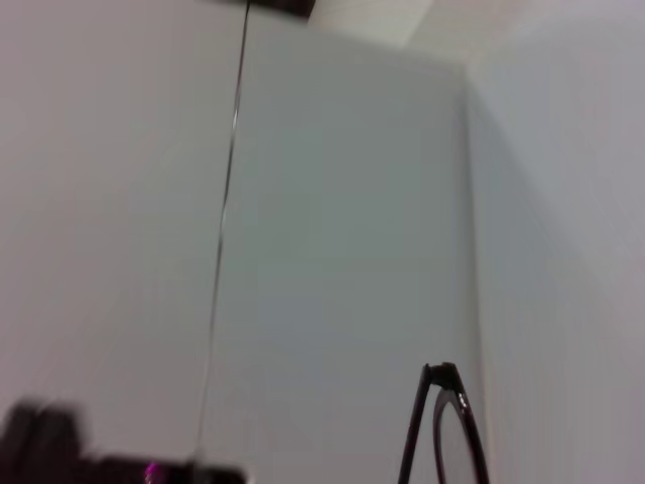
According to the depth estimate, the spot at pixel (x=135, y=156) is 82.0 centimetres from the camera.
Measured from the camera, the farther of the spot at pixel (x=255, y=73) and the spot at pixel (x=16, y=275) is the spot at pixel (x=255, y=73).
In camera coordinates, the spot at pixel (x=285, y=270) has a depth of 81.6 centimetres.
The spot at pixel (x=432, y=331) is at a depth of 84.0 centimetres.
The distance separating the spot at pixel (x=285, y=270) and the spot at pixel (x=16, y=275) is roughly 32.6 centimetres.
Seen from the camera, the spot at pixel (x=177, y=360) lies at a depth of 75.5 centimetres.
